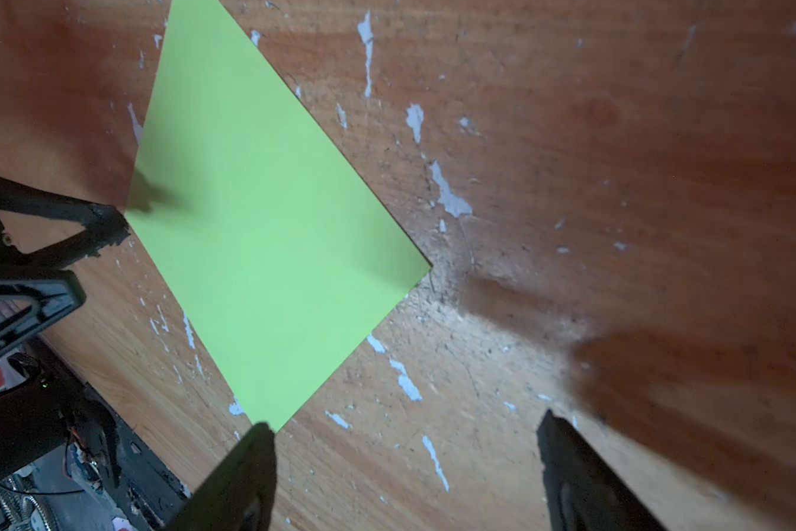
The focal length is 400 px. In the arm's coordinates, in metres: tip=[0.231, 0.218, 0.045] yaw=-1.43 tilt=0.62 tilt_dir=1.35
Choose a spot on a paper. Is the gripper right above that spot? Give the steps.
Paper: at (285, 256)
Spot straight below the gripper: (470, 370)
Error right in the picture ≈ -0.080 m
Error up in the picture ≈ 0.018 m
Picture right, in the arm's axes = (cos(yaw), sin(yaw)) = (cos(-1.43), sin(-1.43)) = (0.140, -0.990)
Picture up, in the arm's axes = (-sin(yaw), cos(yaw)) = (0.990, 0.140)
Move = error right × picture right + error up × picture up = -0.080 × (0.140, -0.990) + 0.018 × (0.990, 0.140) = (0.007, 0.082) m
Target = tip + move = (0.231, 0.218) + (0.007, 0.082) = (0.238, 0.300) m
Distance to move = √(0.007² + 0.082²) = 0.082 m
Lined up (within 0.02 m)? 0.082 ≥ 0.02, so no
